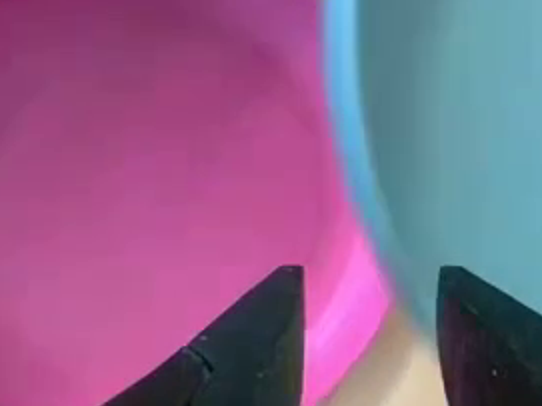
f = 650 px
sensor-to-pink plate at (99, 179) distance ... 25.3 centimetres
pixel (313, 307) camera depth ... 28.2 centimetres
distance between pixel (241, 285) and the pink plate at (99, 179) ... 7.2 centimetres
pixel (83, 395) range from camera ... 25.3 centimetres
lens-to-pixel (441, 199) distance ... 14.6 centimetres
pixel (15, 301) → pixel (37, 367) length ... 2.6 centimetres
